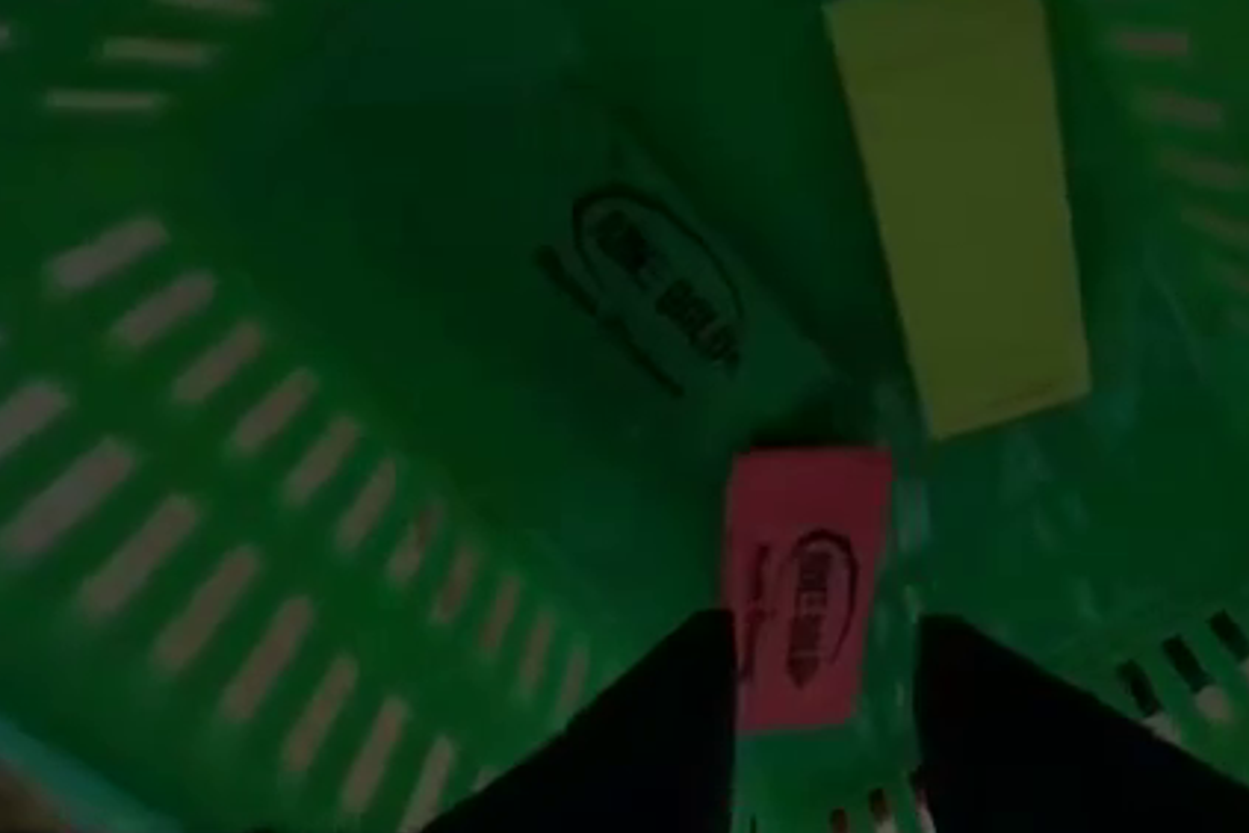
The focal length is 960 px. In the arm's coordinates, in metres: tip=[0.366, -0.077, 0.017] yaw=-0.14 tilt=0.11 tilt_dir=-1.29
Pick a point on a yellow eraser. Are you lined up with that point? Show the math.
Yellow eraser: at (943, 51)
Where the gripper would land: (831, 608)
Error right in the picture ≈ 0.010 m
Error up in the picture ≈ 0.064 m
Picture right, in the arm's axes = (cos(yaw), sin(yaw)) = (cos(-0.14), sin(-0.14)) = (0.990, -0.140)
Picture up, in the arm's axes = (-sin(yaw), cos(yaw)) = (0.140, 0.990)
Move = error right × picture right + error up × picture up = 0.010 × (0.990, -0.140) + 0.064 × (0.140, 0.990) = (0.019, 0.062) m
New position = tip + move = (0.366, -0.077) + (0.019, 0.062) = (0.385, -0.015) m
Distance to move = √(0.019² + 0.062²) = 0.065 m
Lined up (within 0.02 m)? 0.065 ≥ 0.02, so no
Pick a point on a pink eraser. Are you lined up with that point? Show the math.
Pink eraser: at (804, 506)
Where the gripper would land: (831, 608)
Error right in the picture ≈ -0.004 m
Error up in the picture ≈ 0.014 m
Picture right, in the arm's axes = (cos(yaw), sin(yaw)) = (cos(-0.14), sin(-0.14)) = (0.990, -0.140)
Picture up, in the arm's axes = (-sin(yaw), cos(yaw)) = (0.140, 0.990)
Move = error right × picture right + error up × picture up = -0.004 × (0.990, -0.140) + 0.014 × (0.140, 0.990) = (-0.002, 0.014) m
New position = tip + move = (0.366, -0.077) + (-0.002, 0.014) = (0.364, -0.063) m
Distance to move = √((-0.002)² + 0.014²) = 0.014 m
Lined up (within 0.02 m)? 0.014 < 0.02, so yes
